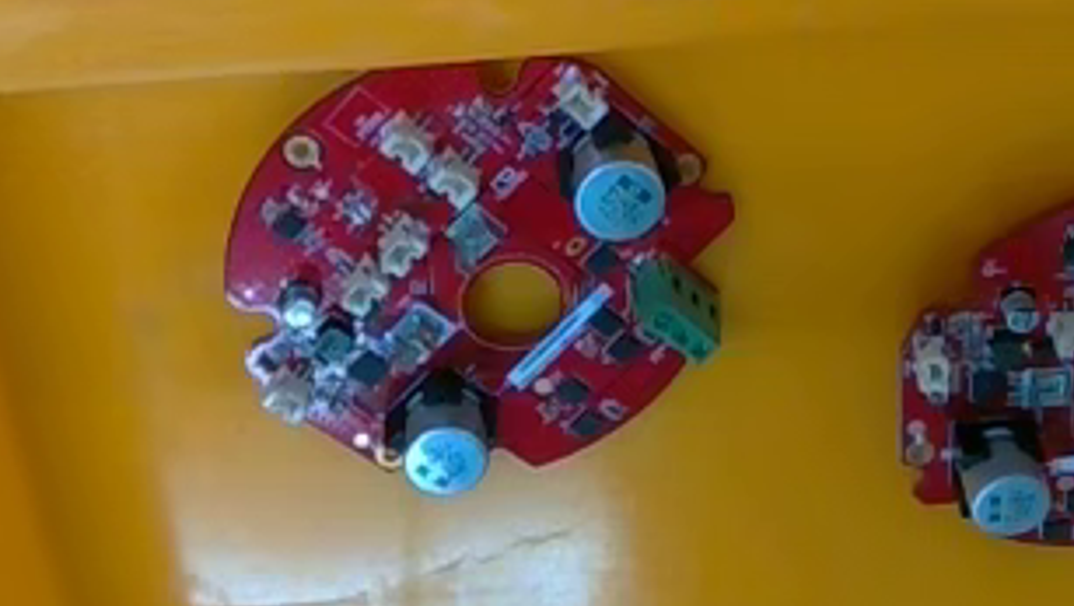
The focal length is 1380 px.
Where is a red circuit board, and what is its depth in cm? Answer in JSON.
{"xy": [327, 201], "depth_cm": 24.9}
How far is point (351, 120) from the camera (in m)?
0.24
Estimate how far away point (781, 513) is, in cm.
29.5
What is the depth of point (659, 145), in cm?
25.4
